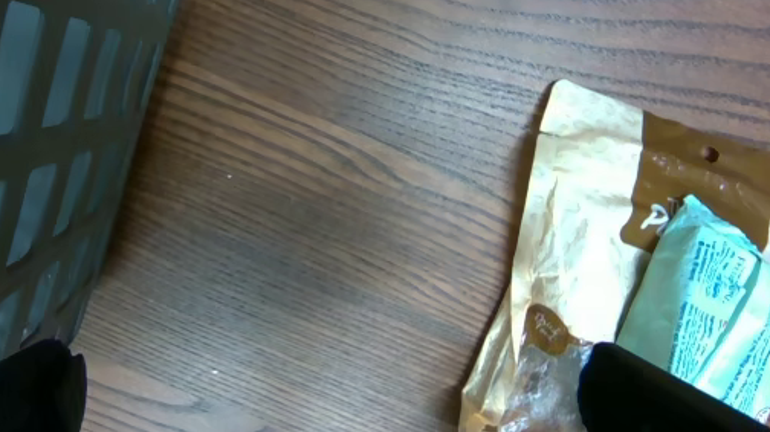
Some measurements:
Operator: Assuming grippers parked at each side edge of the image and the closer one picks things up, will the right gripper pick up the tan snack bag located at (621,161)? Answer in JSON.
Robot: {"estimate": "yes"}
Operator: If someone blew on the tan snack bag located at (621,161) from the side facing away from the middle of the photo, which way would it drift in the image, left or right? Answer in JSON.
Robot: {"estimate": "left"}
